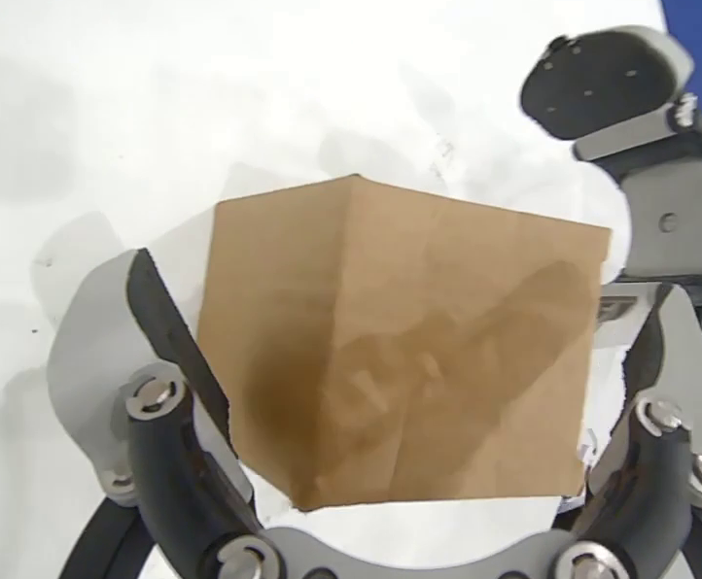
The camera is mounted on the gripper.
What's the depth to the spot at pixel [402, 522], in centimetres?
25 cm.

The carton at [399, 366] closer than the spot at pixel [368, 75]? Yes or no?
Yes.

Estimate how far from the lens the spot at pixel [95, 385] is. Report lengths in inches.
3 in.

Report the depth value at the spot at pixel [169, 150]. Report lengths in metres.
0.17 m.

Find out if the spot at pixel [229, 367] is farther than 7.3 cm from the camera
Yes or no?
Yes.

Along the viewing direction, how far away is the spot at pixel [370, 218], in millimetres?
110 mm.

